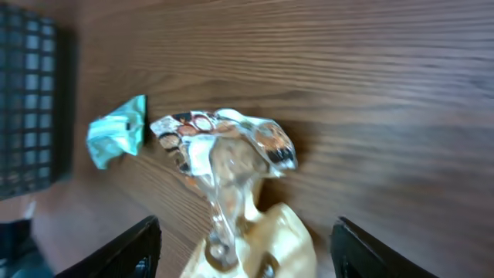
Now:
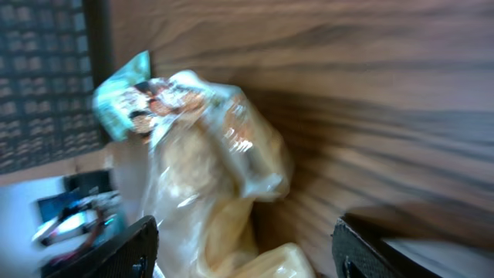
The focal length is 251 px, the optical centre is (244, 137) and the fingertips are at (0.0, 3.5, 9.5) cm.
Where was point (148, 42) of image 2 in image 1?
[143, 88]
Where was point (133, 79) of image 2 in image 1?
[134, 116]
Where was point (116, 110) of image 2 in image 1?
[109, 141]
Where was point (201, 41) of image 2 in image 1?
[209, 91]
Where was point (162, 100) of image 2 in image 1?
[193, 125]
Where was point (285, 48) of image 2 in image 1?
[273, 99]
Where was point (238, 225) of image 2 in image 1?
[256, 193]
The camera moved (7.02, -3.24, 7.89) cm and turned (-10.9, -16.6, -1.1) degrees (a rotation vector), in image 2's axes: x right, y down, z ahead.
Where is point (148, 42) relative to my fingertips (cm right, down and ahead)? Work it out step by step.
In image 1: (143, 88)
Lens distortion: small
Corrected for the turn = (143, 88) rotated by (10.9, 16.6, 1.1) degrees = (219, 40)
Disparity in x = 219 - 148 = 71 px
Pixels from centre = 219 - 244 = -25 px
Depth = (focal length * move right - pixels from centre * move ahead) / disparity = (251 * 7.02 - (-25) * 7.89) / 71 = (1762.02 - (-197.25)) / 71 = 1959.27 / 71 = 27.6 cm
Right of the camera: about -10.6 cm
Down from the camera: about -10.6 cm
From the fingertips = (right, down, depth) - fingertips = (-10.6, -10.6, 27.6) - (0.0, 3.5, 9.5) = (-10.6, -14.1, 18.1) cm
If I closed now, would that point be between the fingertips? no
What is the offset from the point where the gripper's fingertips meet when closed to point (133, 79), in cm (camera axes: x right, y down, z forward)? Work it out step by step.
In image 1: (134, 116)
Lens distortion: small
Corrected for the turn = (134, 116) rotated by (10.9, 16.6, 1.1) degrees = (212, 69)
Disparity in x = 212 - 133 = 79 px
Pixels from centre = 212 - 244 = -32 px
Depth = (focal length * move right - pixels from centre * move ahead) / disparity = (251 * 7.02 - (-32) * 7.89) / 79 = (1762.02 - (-252.48)) / 79 = 2014.5 / 79 = 25.5 cm
Right of the camera: about -11.4 cm
Down from the camera: about -5.9 cm
From the fingertips = (right, down, depth) - fingertips = (-11.4, -5.9, 25.5) - (0.0, 3.5, 9.5) = (-11.4, -9.4, 16.0) cm
If I closed now, would that point be between the fingertips? no
